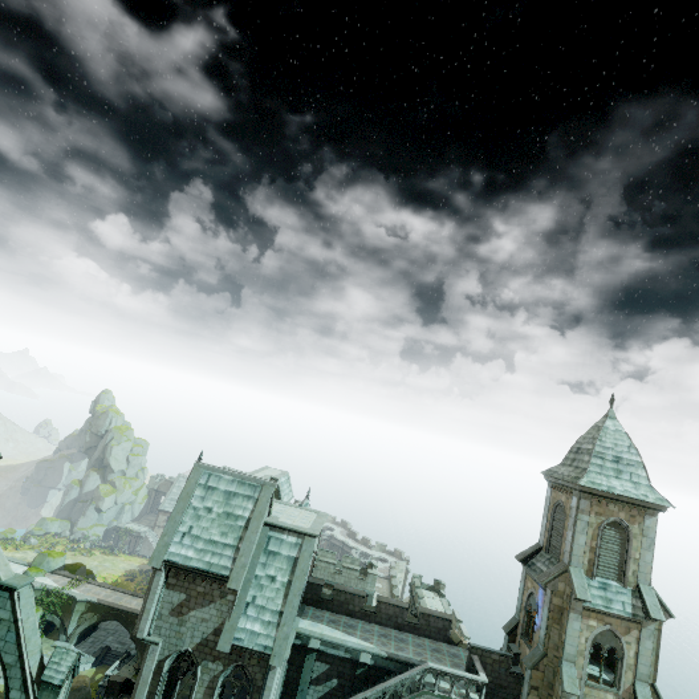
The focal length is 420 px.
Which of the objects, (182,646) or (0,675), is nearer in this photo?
(182,646)

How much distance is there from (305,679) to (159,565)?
1174cm

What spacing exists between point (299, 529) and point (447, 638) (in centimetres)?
1392

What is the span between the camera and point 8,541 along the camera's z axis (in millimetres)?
68713

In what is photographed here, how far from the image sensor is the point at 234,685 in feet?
80.1

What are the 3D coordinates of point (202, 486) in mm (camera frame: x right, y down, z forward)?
(-9391, 8943, 27805)

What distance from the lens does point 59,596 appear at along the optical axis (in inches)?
1939

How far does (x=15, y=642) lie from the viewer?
20.3 meters

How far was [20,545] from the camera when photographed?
68.3 m

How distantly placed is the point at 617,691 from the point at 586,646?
2.68 meters

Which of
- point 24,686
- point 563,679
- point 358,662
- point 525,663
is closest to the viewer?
point 24,686

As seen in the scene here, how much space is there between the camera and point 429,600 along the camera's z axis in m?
48.3

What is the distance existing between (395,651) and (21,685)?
19.8m

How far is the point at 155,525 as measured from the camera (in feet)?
267

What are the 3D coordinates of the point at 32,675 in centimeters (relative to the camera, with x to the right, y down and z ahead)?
(-1441, 1501, 2014)

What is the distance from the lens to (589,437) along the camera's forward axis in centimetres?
2882

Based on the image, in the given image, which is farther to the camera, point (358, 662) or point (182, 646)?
point (358, 662)

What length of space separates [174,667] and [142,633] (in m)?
4.81

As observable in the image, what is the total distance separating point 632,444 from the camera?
27.4 meters

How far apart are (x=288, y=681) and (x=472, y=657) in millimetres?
11691

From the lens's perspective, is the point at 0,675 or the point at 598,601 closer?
the point at 598,601

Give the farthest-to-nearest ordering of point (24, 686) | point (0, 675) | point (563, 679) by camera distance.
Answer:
point (0, 675), point (563, 679), point (24, 686)

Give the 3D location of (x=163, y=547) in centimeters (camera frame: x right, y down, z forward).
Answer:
(-1087, 1179, 2559)
